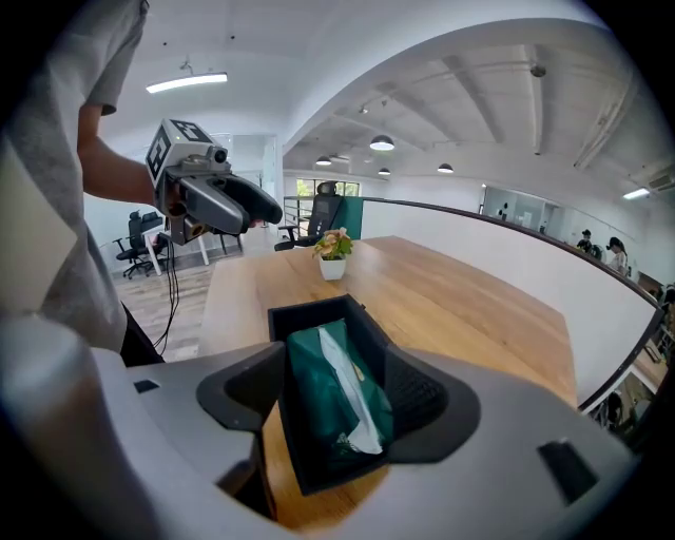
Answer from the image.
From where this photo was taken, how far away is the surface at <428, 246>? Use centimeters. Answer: About 83.1 cm from the camera.
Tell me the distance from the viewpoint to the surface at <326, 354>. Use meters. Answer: About 0.154 m.
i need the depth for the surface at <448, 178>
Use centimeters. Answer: It's roughly 420.0 cm from the lens.
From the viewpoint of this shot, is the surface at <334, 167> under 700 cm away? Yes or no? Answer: Yes
